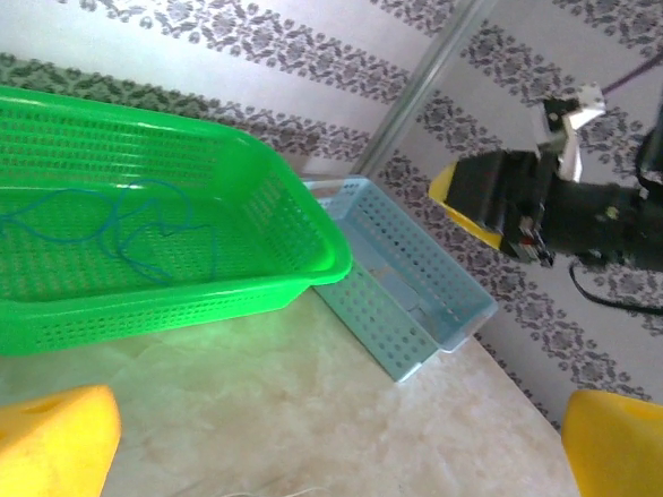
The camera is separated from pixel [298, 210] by 0.55 m.
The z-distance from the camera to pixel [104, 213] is 0.48 m.
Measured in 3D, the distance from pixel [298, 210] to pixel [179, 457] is 0.30 m.
